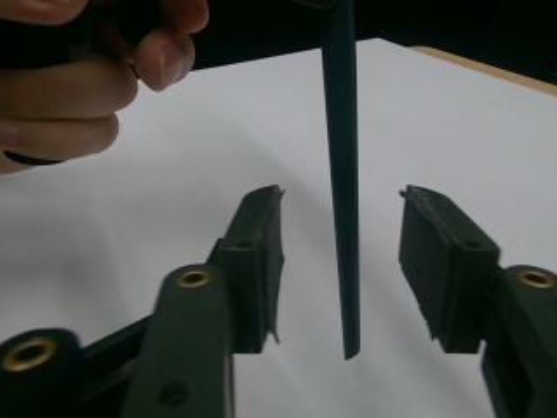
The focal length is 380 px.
depth of the spot at (418, 380)
[A] 57.0 centimeters
[B] 6.9 centimeters
[C] 28.2 centimeters
[D] 14.0 centimeters
-> D
Depth estimate for the spot at (514, 28), please.
[A] 120.7 centimeters
[B] 25.6 centimeters
[C] 55.6 centimeters
[D] 11.8 centimeters
-> A
Between the spot at (342, 33) and the spot at (376, 30), how far is it?
[A] 90.8 centimeters
[B] 144.5 centimeters
-> B
So how far away from us is the spot at (378, 141) in this picture?
[A] 62.0 centimeters
[B] 29.6 centimeters
[C] 42.8 centimeters
[D] 89.7 centimeters
-> B
Can you tell how far the spot at (308, 220) is from the camera?
[A] 22.1 centimeters
[B] 14.2 centimeters
-> A
